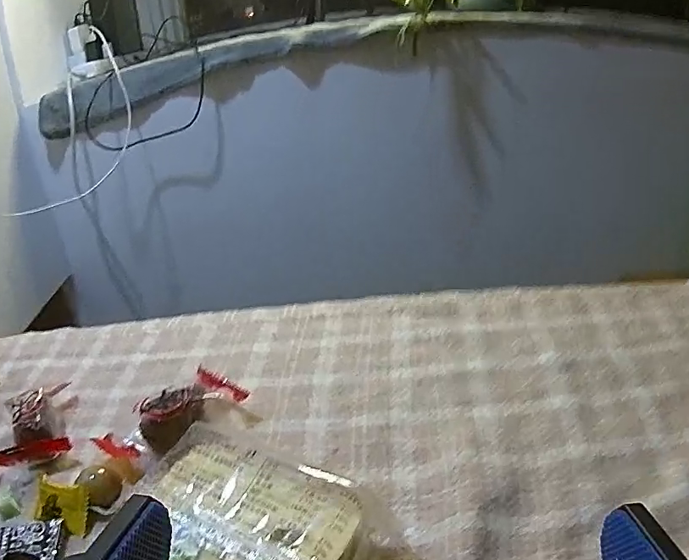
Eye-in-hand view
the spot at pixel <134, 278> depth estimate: 881 mm
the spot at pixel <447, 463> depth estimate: 250 mm
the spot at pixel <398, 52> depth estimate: 688 mm
